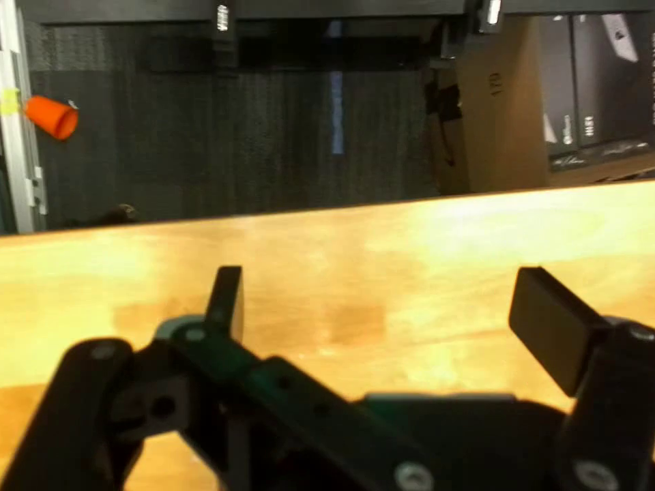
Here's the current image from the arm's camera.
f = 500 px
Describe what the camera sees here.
A black gripper with two fingers is in the foreground, over a light wooden surface. Beyond the surface's edge is a dark floor, with an orange cup on the left and an open cardboard box holding dark packages on the right.

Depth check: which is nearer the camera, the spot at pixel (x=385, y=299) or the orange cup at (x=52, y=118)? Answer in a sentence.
The spot at pixel (x=385, y=299) is closest.

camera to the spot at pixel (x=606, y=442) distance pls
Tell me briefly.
Depth: 0.078 m.

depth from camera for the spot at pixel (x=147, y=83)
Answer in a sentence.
The depth is 1.190 m.

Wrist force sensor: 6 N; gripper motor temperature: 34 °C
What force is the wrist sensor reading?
The wrist force sensor reads 6 N.

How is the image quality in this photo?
The picture is somewhat blurry, with bright glare on the wood and dark areas beyond it.

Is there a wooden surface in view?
Yes, a light wooden surface runs across the photo.

